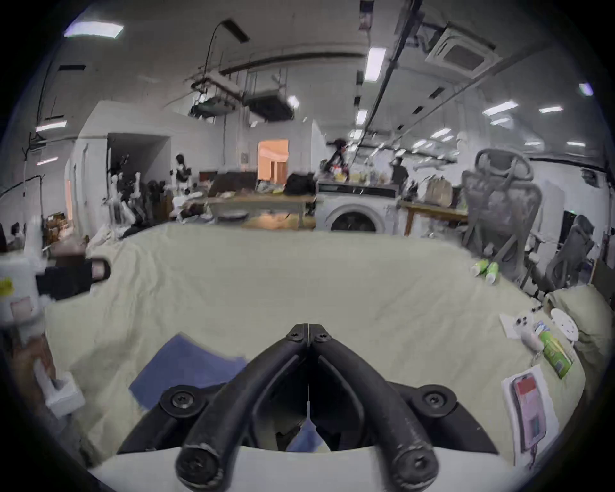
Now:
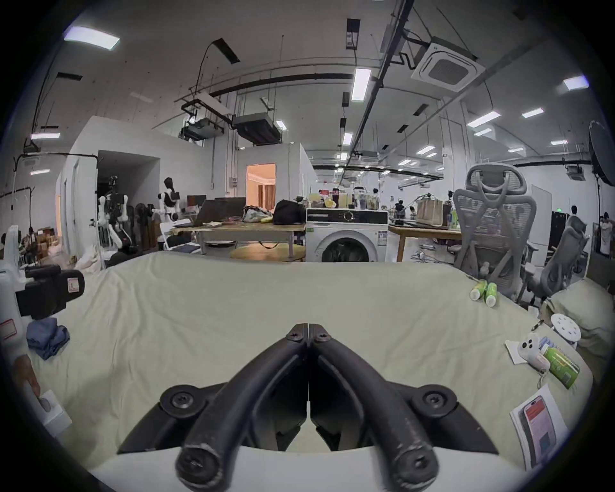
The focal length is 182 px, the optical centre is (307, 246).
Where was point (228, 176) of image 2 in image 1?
[239, 152]
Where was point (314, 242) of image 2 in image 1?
[324, 214]
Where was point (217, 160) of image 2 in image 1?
[228, 136]
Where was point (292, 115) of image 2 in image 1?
[304, 93]
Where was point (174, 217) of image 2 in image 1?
[186, 192]
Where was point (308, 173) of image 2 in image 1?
[321, 150]
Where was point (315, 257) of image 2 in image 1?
[324, 227]
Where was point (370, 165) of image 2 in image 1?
[384, 144]
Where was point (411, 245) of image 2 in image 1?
[422, 226]
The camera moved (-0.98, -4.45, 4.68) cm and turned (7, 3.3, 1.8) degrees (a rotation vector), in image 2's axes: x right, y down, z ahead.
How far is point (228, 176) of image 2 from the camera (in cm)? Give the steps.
Match in image 1: (239, 152)
Lens distortion: too large to triangulate
Estimated depth ≈ 543.5 cm
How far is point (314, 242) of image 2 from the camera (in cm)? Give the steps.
Match in image 1: (324, 214)
Lens distortion: small
With the camera's turn undone = (324, 214) rotated by (-7, -3.3, -1.8) degrees = (313, 236)
Shift in y = 236 - 242 = -6 px, too small to triangulate
Estimated depth ≈ 127.4 cm
